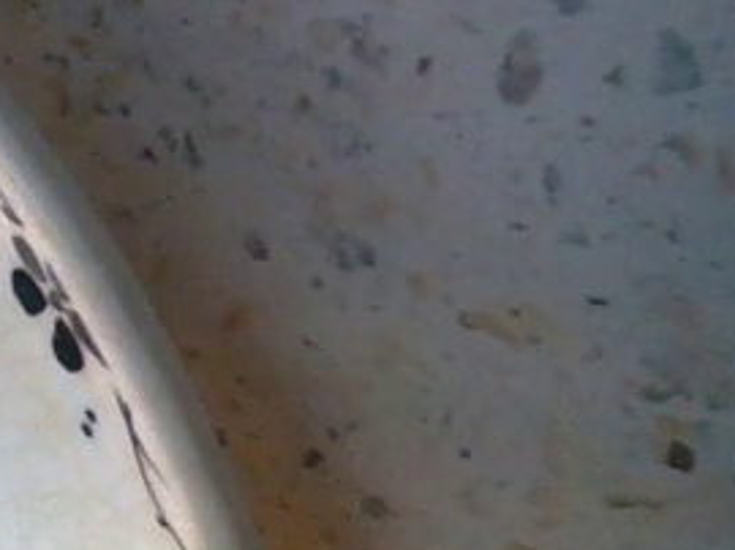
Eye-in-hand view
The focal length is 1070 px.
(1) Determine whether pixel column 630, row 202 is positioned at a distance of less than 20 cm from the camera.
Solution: Yes
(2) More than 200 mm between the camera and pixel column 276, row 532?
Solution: No
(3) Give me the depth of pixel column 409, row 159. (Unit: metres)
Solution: The camera is 0.076 m from pixel column 409, row 159.
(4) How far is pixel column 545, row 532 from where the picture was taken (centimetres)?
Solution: About 7.9 cm from the camera.
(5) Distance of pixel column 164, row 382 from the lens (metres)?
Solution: 0.071 m from the camera.
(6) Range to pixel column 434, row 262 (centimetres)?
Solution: That's 7.7 cm.
